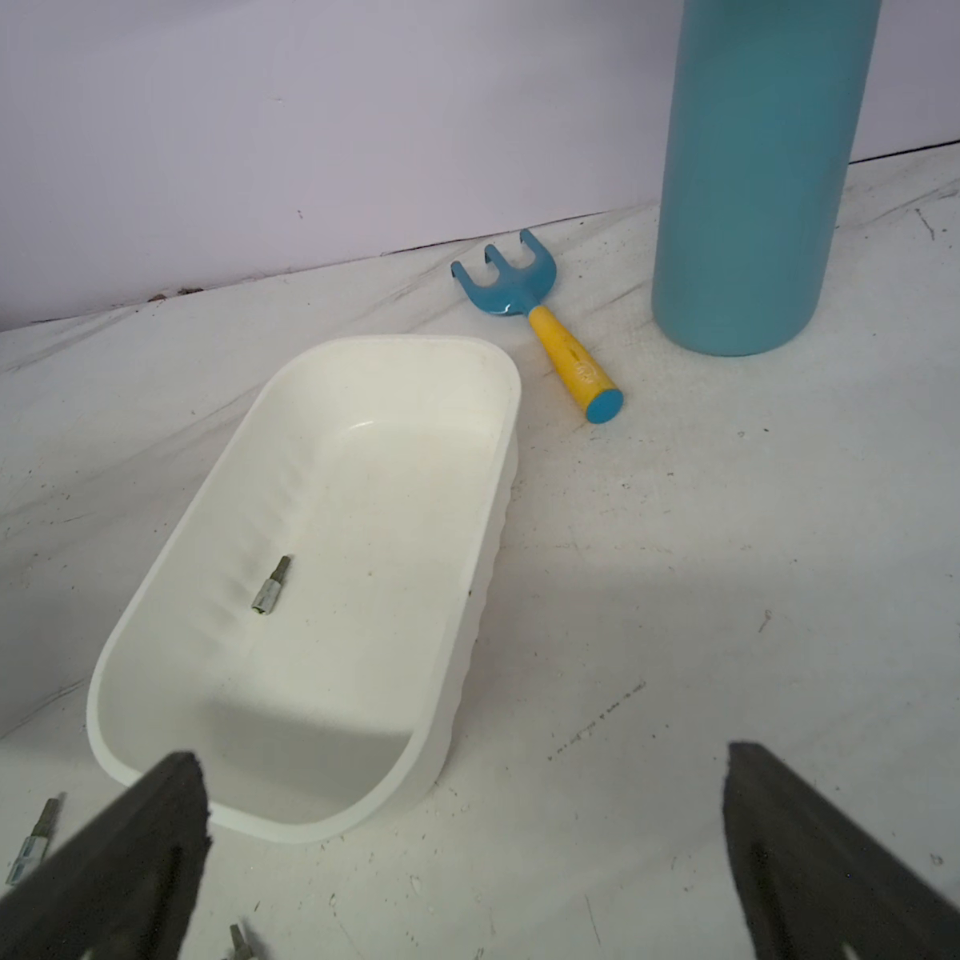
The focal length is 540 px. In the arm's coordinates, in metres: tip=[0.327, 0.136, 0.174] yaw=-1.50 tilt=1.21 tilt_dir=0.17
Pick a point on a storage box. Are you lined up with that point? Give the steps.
Storage box: at (365, 515)
Where the gripper would land if lowered vertically: (561, 892)
Offset right in the image ~ -0.101 m
Offset up in the image ~ 0.180 m
Image right, in the arm's axes = (cos(yaw), sin(yaw)) = (cos(-1.50), sin(-1.50)) = (0.071, -0.997)
Image up, in the arm's axes = (-sin(yaw), cos(yaw)) = (0.997, 0.071)
Move = offset right * image right + offset up * image up = -0.101 * (0.071, -0.997) + 0.180 * (0.997, 0.071) = (0.172, 0.113) m
Target = tip + move = (0.327, 0.136) + (0.172, 0.113) = (0.499, 0.249) m
Length of the move = sqrt(0.172**2 + 0.113**2) = 0.206 m
Lined up (within 0.02 m)? 0.206 >= 0.02, so no
